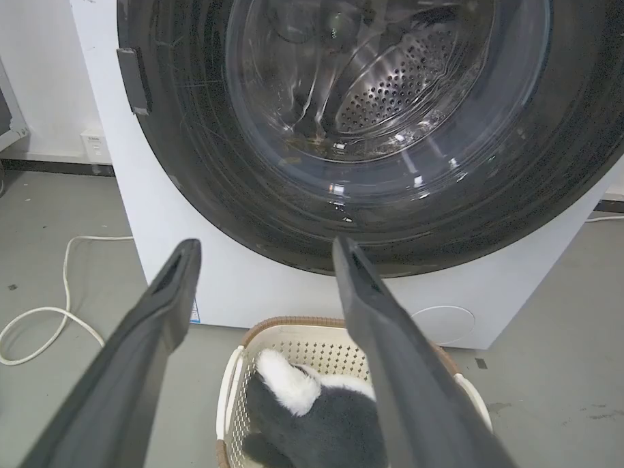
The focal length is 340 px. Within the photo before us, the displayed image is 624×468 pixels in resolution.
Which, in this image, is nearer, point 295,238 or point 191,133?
point 191,133

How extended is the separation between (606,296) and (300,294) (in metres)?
0.749

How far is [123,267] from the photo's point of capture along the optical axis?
2.424ft

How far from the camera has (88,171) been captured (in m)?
1.035

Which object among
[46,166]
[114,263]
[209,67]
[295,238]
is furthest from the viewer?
[46,166]

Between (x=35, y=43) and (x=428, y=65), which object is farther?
(x=35, y=43)

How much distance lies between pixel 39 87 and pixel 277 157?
0.929 meters

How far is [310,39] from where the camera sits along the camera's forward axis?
0.347 metres

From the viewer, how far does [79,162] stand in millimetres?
1016

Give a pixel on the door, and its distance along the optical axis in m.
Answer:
[577, 149], 0.340 m

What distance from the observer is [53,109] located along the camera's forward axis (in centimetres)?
90.3

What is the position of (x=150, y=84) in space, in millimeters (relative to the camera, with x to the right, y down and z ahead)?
(-156, -144, 303)

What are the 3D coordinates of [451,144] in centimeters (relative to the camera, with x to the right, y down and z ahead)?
(16.5, -10.7, 41.3)

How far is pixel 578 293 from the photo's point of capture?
32.03 inches

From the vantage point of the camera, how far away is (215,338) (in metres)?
0.618

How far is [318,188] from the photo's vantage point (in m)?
0.433

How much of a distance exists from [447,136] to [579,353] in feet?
1.876

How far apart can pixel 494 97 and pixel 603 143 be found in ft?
0.357
